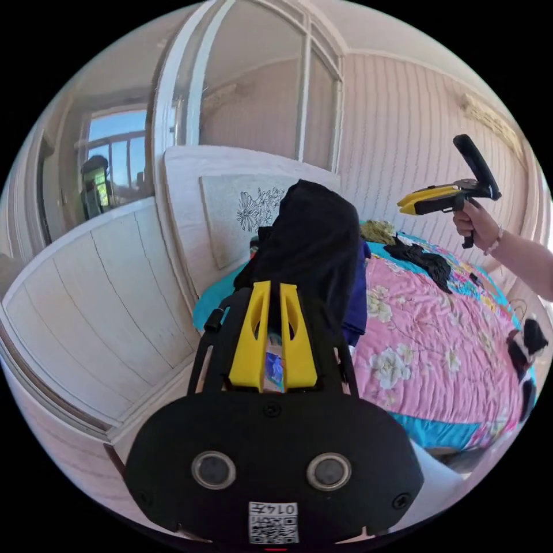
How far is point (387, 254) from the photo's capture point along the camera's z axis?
1045 mm

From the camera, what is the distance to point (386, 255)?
102.7 centimetres

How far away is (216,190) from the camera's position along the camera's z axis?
1.956 feet

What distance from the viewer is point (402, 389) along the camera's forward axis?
1.044 feet

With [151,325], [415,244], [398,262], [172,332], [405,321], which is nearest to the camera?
[405,321]

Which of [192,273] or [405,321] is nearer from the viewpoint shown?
[405,321]

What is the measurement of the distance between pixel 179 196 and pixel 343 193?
78.18 inches

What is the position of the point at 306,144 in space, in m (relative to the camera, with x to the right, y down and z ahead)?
(0.221, -1.113, 1.013)

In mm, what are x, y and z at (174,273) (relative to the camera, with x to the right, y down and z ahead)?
(-482, -43, 666)

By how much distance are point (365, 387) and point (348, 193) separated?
84.27 inches

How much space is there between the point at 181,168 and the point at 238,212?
1.155 ft

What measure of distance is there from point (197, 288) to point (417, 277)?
1.22m

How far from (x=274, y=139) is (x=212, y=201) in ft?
2.08

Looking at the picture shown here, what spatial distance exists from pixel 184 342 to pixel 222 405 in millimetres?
1056

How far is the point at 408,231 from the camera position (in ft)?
5.25

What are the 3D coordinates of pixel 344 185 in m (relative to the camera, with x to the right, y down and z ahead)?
(0.848, -1.247, 1.770)

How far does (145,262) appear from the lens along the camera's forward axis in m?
0.53

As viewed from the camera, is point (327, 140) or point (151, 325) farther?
point (327, 140)

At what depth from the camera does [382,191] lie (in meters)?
1.55

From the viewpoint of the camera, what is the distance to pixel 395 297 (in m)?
0.64

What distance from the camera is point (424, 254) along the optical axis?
3.411 ft

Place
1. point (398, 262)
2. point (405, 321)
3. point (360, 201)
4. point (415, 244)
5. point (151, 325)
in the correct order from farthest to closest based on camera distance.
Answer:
point (360, 201)
point (415, 244)
point (398, 262)
point (151, 325)
point (405, 321)

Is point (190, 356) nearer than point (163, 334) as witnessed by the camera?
No
